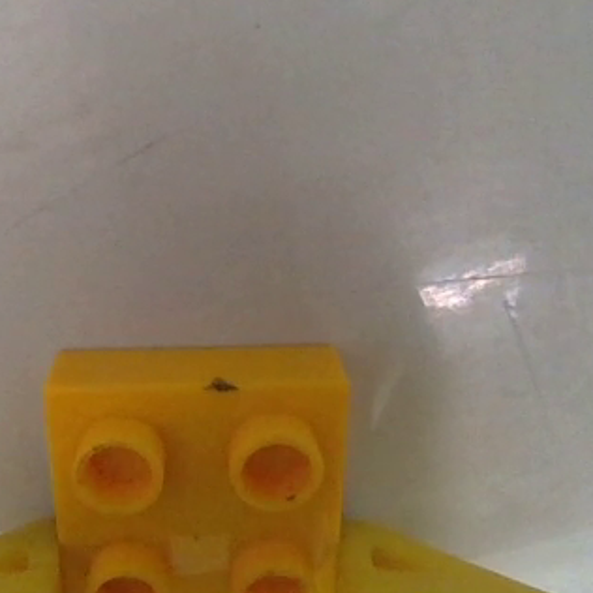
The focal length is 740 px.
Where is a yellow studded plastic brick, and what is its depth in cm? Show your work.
Position in the image: (199, 458)
Edge pixels: (60, 544), (336, 544)
Apparent span = 336 − 60 = 276 px
Physical span ≈ 3.1 cm
Distance = focal length × physical span ÷ apparent span = 740 × 3.1 ÷ 276 = 8.3 cm
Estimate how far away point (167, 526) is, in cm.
8.0
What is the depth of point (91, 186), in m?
0.077
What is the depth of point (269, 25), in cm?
7.1
